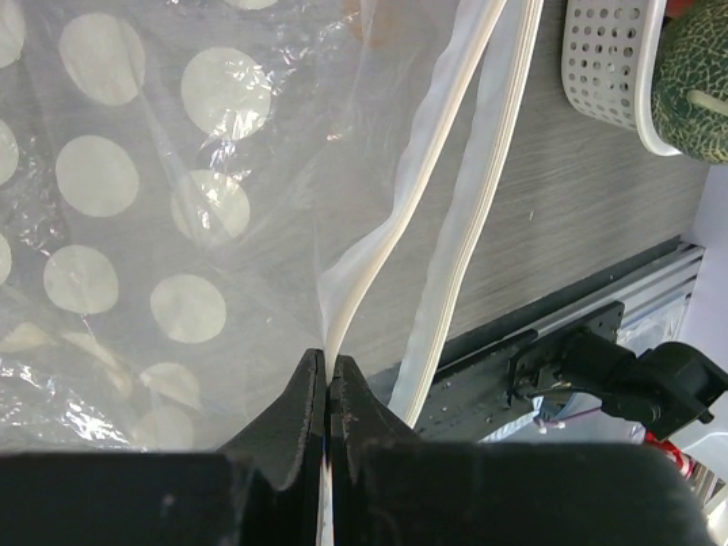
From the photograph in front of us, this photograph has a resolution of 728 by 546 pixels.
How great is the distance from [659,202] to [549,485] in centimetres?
69.2

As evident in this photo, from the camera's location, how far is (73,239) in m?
0.26

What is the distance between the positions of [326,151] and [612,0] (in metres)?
0.22

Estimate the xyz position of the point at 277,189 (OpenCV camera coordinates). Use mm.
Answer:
(-52, -50, 318)

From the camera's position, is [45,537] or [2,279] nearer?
[45,537]

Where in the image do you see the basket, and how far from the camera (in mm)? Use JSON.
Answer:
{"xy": [605, 34], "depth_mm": 380}

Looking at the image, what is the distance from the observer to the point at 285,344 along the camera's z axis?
0.35 metres

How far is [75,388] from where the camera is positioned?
28.6 cm

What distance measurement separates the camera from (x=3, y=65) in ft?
0.74

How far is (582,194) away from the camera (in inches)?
20.69

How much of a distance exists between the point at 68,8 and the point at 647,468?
0.924 feet

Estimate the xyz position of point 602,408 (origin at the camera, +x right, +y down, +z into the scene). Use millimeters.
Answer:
(248, 141, 556)

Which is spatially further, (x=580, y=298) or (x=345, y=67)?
(x=580, y=298)

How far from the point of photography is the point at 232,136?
0.29m

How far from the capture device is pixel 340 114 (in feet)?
1.07

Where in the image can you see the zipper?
(381, 239)

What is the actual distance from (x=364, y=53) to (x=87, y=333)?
8.92 inches

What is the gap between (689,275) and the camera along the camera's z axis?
76.6 cm

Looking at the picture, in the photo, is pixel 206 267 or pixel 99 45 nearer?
pixel 99 45
